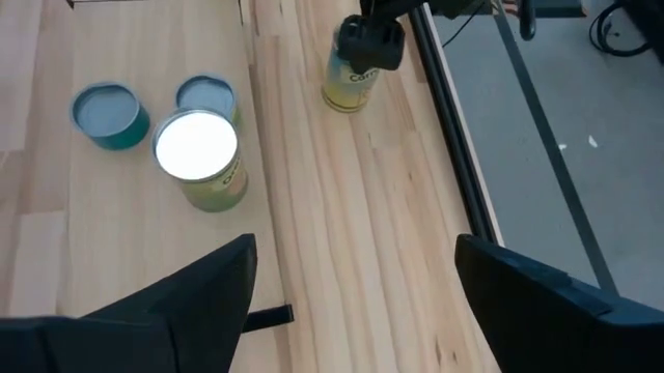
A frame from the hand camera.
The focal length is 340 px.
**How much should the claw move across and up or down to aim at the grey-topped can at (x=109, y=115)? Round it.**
Left 24 centimeters, up 1 centimeter

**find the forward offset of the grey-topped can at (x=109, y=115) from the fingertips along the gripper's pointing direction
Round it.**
25 centimeters

